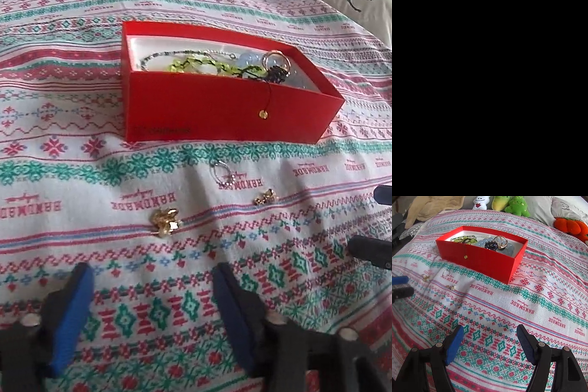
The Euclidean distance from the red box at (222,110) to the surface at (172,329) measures 0.14 m.
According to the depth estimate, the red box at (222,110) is 0.17 m from the camera.
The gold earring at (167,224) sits 0.15 m from the camera.
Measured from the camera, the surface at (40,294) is 0.11 m away.
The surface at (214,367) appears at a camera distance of 0.11 m.
